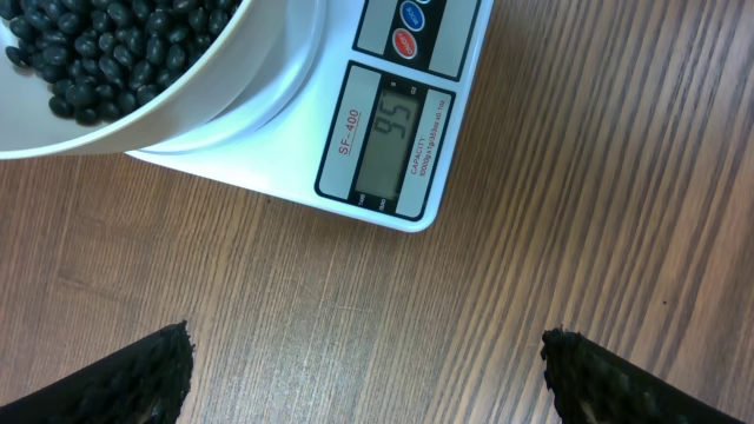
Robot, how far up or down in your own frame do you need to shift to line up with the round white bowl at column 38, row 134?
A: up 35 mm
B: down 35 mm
A
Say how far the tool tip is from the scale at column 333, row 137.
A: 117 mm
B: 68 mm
A
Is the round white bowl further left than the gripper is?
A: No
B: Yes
B
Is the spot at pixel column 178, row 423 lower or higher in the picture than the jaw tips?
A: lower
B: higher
A
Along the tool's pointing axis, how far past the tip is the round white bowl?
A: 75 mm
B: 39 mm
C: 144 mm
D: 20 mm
A
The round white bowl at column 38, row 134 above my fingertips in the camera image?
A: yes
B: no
A
